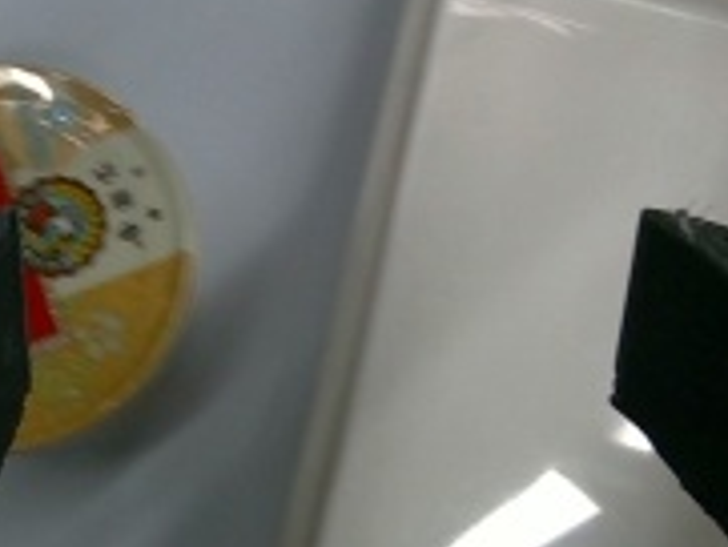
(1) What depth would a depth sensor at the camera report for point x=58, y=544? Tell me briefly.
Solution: Its depth is about 6.8 inches.
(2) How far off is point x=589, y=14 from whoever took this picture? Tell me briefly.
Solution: Looks like 7.8 inches.
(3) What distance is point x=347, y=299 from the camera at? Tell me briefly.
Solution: 7.2 inches or so.
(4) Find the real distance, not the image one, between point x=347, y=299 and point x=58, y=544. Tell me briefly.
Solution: About 3.0 inches apart.
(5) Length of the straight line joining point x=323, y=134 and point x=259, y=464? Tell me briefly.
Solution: It comes to 2.8 inches.
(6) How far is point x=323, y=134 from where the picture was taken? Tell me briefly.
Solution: Close to 7.4 inches.
